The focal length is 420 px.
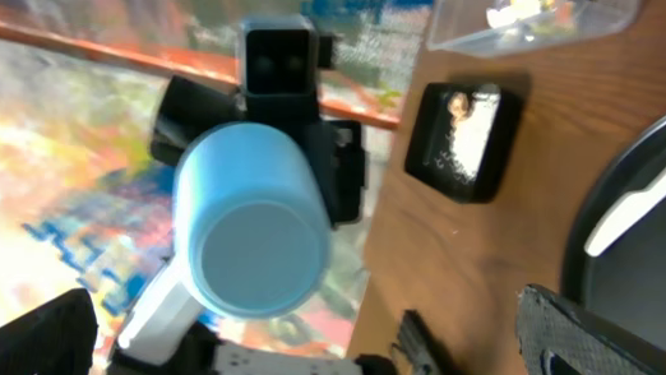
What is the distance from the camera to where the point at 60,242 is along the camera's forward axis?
1013 millimetres

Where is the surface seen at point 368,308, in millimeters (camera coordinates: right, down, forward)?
(84, 293, 1032)

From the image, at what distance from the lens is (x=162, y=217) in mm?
1043

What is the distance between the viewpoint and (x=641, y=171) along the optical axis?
1.353 ft

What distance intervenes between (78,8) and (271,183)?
98.4cm

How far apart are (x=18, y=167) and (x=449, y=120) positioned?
3.234 ft

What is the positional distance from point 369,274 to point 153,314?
72.1cm

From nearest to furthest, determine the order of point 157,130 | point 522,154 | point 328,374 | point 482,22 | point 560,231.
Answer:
point 157,130
point 560,231
point 328,374
point 522,154
point 482,22

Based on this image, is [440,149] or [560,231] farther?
[440,149]

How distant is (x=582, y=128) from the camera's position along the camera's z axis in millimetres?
494

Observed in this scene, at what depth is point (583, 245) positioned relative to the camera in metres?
0.446

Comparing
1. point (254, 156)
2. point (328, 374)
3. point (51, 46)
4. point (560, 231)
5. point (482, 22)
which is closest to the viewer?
point (254, 156)

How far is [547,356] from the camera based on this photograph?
8.7 cm

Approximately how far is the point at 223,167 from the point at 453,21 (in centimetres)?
69.4

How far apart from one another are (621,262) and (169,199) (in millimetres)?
929

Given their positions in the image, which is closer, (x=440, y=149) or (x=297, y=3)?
(x=440, y=149)

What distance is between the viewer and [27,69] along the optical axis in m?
0.882

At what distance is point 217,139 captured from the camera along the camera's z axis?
0.651 ft

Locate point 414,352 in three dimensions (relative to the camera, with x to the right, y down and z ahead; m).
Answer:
(0.136, 0.280, 0.725)

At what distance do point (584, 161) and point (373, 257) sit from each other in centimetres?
63.2

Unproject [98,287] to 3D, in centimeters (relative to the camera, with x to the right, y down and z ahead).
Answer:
(-62.4, 26.7, 107.1)

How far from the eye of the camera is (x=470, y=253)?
2.174ft

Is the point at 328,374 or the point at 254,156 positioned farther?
the point at 328,374
